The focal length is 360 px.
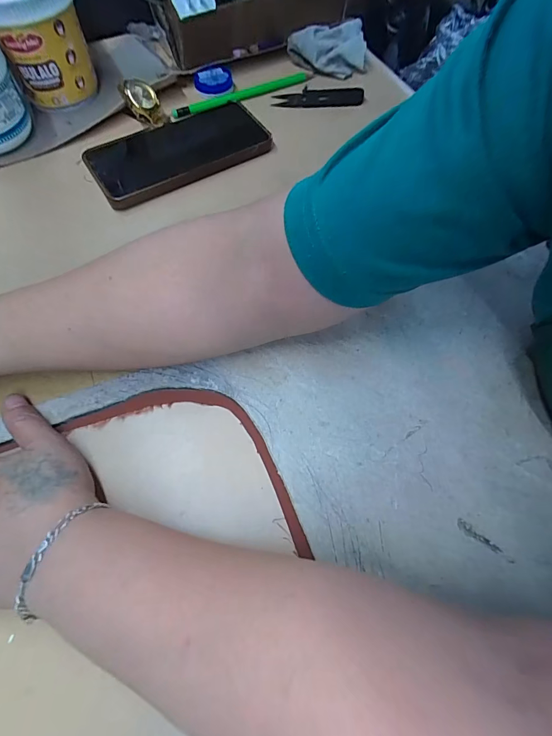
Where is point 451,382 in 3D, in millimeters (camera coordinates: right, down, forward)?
(126, 11, 256)

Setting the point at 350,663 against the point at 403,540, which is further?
the point at 403,540

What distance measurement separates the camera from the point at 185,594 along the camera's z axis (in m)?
0.145

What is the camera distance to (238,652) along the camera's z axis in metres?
0.128

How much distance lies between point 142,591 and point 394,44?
70.1cm

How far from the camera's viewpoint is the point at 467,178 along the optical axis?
154 mm

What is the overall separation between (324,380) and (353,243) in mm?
102

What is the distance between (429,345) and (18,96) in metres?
0.433

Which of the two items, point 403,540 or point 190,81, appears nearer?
point 403,540

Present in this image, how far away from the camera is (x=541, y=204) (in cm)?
15.2

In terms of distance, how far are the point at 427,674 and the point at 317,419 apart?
0.475ft

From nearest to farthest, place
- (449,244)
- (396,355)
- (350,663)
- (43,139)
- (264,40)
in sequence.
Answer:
(350,663), (449,244), (396,355), (43,139), (264,40)

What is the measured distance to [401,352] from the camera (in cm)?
26.8

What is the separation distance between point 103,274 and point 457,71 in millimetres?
200

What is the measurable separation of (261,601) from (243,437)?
111 mm

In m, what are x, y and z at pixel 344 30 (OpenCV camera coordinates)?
(0.076, -0.377, 0.401)

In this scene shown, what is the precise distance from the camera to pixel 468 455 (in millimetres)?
235

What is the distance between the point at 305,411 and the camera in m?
0.246

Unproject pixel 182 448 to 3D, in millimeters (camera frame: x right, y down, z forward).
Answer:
(-62, 53, 236)

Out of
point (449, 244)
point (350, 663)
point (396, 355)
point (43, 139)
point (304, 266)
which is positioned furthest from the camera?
point (43, 139)

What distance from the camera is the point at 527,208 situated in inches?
6.06

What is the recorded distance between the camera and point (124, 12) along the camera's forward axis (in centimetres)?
40.1
